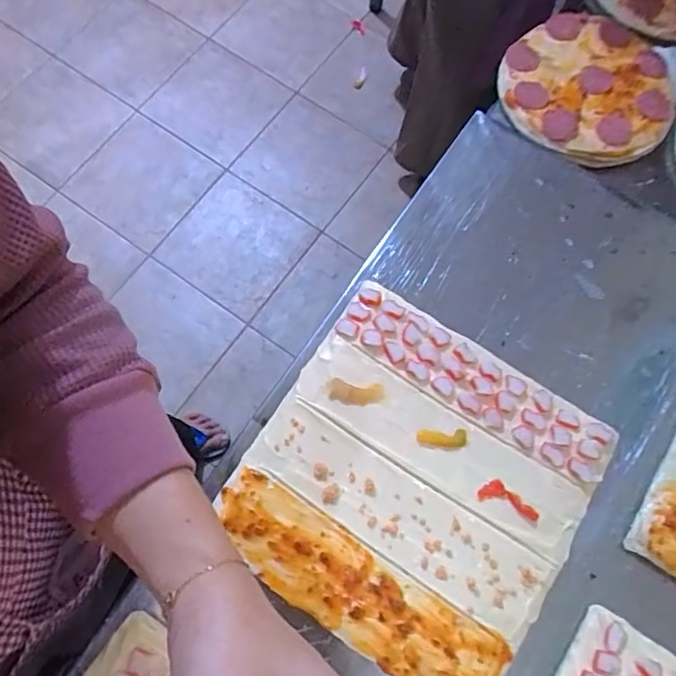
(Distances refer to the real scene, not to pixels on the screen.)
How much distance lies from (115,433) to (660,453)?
0.433 meters

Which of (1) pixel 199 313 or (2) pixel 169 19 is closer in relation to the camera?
(1) pixel 199 313

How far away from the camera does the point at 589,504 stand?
45.4 cm

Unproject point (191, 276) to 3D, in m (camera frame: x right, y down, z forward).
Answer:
(-0.362, -0.151, 1.379)

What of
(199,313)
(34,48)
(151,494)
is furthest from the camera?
(34,48)

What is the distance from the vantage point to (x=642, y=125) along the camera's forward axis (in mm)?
644

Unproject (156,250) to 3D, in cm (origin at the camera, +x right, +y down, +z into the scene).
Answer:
(-46.0, -22.2, 141.8)

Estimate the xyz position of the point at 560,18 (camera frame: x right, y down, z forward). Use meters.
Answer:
(0.273, -0.393, 0.708)

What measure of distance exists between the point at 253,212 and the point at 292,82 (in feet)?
1.323

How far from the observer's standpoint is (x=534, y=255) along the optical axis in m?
0.526

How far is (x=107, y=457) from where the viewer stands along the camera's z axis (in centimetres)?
25.8

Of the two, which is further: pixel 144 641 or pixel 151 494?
pixel 144 641

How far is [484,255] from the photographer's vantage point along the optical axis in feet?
1.729

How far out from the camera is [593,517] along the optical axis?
0.468 meters

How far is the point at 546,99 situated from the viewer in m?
0.658

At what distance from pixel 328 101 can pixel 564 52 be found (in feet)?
3.137

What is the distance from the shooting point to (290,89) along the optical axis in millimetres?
1560

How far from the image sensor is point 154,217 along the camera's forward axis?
1421 millimetres

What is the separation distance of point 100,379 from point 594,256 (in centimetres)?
44.9

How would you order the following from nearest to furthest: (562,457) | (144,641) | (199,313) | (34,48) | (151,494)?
(151,494)
(144,641)
(562,457)
(199,313)
(34,48)

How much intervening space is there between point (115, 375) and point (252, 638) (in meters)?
0.141

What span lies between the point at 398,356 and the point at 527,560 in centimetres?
18.8
